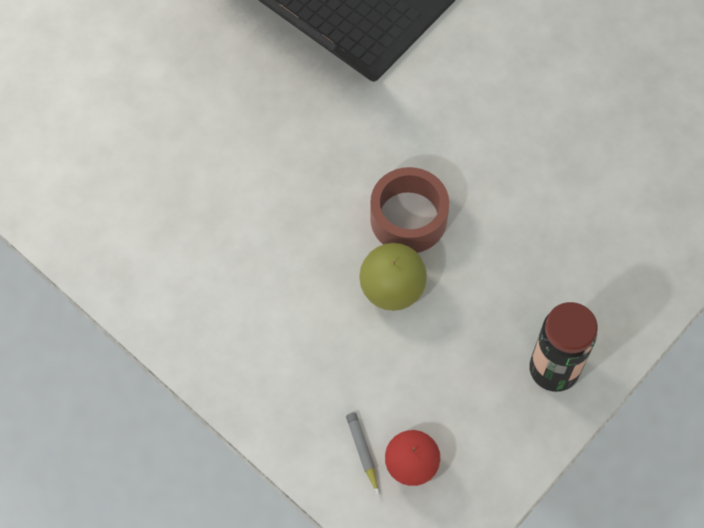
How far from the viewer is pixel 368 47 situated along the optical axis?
174.1 cm

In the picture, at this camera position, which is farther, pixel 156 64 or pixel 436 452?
pixel 156 64

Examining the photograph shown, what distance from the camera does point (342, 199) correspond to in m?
1.661

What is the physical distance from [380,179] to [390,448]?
13.84 inches

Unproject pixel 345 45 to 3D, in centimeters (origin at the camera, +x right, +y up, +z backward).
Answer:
(-1.0, 29.8, -174.3)

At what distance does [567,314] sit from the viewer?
4.701 feet

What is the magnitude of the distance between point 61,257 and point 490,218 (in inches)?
21.79

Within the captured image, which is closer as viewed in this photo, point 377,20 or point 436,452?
point 436,452

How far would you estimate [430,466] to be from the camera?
1.465 metres

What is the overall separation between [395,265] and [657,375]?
1.018m

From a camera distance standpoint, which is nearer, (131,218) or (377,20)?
(131,218)

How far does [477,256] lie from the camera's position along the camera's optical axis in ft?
5.337

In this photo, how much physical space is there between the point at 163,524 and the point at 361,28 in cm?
101.5

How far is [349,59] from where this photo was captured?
5.274 ft

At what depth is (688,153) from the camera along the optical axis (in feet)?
5.527

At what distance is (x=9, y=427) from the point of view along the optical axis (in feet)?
7.740

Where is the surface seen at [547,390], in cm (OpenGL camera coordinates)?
(23.8, -15.4, -155.3)
